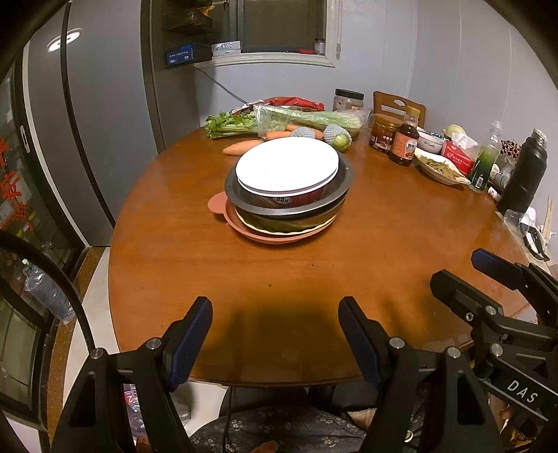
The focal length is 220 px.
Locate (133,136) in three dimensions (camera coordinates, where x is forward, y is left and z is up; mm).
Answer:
(717, 629, 410)

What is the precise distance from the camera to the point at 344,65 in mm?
1099

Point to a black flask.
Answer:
(522, 174)

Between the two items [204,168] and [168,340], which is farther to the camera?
[204,168]

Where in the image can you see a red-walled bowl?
(290, 199)

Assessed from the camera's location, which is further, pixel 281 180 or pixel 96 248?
pixel 96 248

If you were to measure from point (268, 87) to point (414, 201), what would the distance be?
4.229 feet

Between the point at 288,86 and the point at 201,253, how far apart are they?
55.03 inches

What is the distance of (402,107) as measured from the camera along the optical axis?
1.099 metres

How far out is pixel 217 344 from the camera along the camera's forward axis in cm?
15.9

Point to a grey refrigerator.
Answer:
(105, 122)

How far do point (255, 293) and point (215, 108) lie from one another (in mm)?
1453

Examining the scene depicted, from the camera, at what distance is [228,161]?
1.351 ft

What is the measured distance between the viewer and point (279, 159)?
22.3 centimetres

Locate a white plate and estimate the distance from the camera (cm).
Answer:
(288,164), 21.5 cm

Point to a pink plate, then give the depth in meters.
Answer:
(265, 239), 0.215 meters

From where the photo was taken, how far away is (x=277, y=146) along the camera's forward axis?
243 millimetres

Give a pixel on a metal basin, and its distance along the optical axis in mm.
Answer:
[344, 174], 219 mm

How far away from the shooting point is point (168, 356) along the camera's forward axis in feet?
0.201

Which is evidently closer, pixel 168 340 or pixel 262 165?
pixel 168 340

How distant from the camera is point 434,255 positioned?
9.56 inches

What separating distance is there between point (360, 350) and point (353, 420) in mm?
272

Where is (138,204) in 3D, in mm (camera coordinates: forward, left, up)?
(306, 238, 42)
